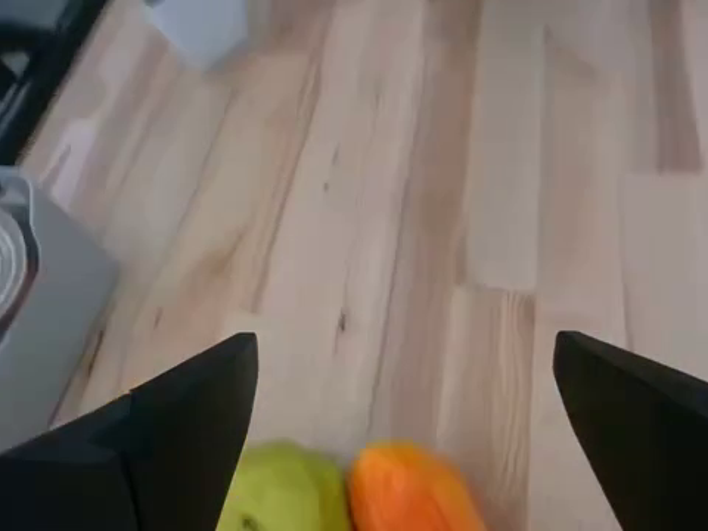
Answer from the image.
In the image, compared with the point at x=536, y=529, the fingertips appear higher.
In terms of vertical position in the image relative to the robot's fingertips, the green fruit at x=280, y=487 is further down.
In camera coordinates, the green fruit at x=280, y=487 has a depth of 183 mm.
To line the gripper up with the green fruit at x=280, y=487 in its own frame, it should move 44 mm left and 86 mm down.
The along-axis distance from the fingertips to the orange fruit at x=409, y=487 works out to 50 mm.
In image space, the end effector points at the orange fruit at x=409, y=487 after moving down.
